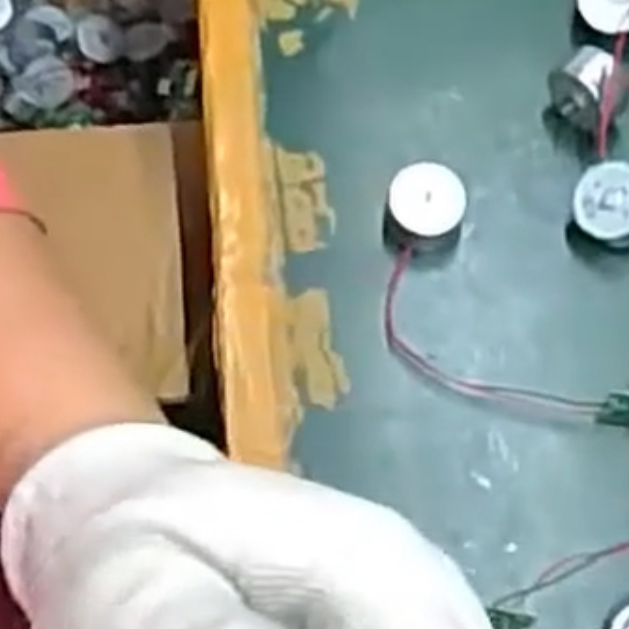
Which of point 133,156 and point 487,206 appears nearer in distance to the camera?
point 487,206

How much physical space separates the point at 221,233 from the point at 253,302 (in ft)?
0.082

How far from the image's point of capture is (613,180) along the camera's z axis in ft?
1.233

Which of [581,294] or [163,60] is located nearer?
[581,294]

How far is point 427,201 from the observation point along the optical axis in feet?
1.241

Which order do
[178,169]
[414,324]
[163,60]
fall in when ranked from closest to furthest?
[414,324] → [178,169] → [163,60]

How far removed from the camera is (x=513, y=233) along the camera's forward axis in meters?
0.400

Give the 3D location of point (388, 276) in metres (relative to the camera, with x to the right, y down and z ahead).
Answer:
(0.023, -0.012, 0.392)

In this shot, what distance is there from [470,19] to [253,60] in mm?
72

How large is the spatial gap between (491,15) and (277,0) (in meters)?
0.070

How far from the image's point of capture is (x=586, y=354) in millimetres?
384

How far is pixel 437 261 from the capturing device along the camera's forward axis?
1.298 ft

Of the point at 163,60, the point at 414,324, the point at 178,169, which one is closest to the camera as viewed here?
the point at 414,324

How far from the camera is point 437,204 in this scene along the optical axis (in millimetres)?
378

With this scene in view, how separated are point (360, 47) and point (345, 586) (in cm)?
26.2

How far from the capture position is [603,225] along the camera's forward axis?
0.377 meters

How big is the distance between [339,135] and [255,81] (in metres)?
0.034

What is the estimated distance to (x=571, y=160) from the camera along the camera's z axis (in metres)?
0.407

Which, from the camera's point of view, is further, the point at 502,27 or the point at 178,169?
the point at 178,169

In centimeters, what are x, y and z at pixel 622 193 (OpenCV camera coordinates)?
(9.1, -3.5, 37.4)

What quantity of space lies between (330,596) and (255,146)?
23.7cm

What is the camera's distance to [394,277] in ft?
1.283

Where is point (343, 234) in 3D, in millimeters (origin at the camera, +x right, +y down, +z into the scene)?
(9, -24, 397)
